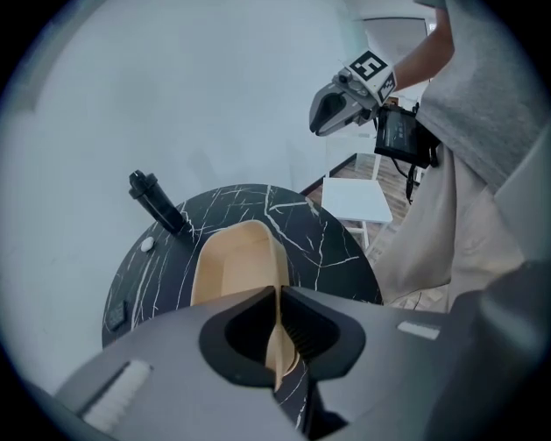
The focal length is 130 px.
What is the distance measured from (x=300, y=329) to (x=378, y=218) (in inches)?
29.64

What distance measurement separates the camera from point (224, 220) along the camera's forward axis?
36.1cm

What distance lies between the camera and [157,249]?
342mm

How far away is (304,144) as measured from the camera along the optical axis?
1086mm

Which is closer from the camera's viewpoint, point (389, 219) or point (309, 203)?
point (309, 203)

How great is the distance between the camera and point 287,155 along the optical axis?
104.4cm

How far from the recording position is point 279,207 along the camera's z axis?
1.146 ft

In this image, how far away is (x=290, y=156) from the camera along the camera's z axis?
1.067m

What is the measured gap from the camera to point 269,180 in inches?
41.46

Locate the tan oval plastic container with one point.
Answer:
(234, 263)

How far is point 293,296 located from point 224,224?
0.306m

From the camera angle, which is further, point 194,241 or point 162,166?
point 162,166

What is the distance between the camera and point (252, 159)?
87.0 centimetres

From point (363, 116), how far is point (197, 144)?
2.479ft

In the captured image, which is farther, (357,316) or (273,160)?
(273,160)

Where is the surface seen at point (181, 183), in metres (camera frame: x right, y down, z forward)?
(-0.537, -0.213, 0.656)

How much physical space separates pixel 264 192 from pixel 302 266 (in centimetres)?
26.7

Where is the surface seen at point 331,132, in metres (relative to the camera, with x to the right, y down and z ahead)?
(0.114, -0.180, 0.231)
